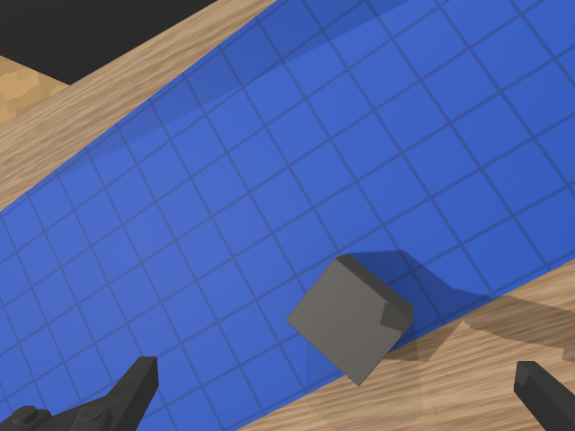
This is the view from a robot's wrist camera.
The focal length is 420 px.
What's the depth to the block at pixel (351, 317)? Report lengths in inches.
The depth is 8 inches.
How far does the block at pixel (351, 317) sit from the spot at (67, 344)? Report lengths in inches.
About 8 inches, straight-line.
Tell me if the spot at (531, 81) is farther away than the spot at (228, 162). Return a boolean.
false
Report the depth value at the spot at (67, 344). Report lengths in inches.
It's 12 inches away.
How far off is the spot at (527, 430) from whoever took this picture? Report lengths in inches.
8 inches, roughly.
